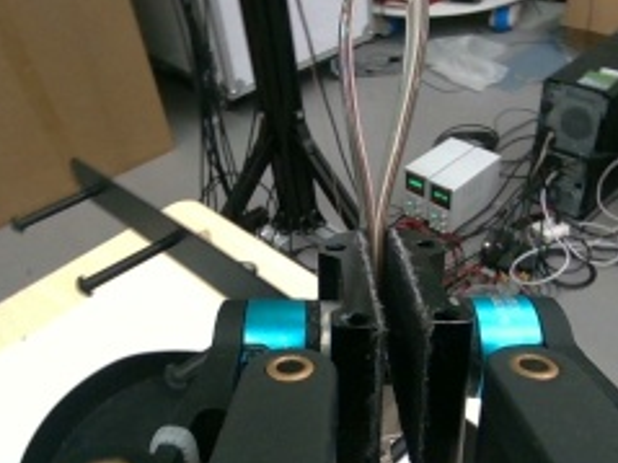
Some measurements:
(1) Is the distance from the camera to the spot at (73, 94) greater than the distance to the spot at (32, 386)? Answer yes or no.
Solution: yes
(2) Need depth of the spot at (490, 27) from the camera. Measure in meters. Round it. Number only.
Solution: 2.6
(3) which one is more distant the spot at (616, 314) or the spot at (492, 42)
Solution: spot at (492, 42)
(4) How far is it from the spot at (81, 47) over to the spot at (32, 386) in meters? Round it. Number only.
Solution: 1.5
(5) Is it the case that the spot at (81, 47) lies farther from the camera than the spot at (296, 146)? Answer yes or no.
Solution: yes
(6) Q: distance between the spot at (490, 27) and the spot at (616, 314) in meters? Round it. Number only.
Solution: 1.8
